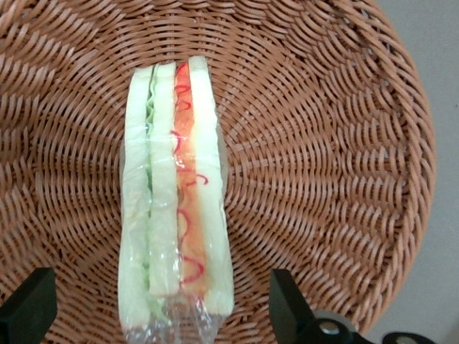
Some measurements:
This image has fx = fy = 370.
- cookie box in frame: No
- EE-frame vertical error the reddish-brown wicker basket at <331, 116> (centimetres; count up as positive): 7
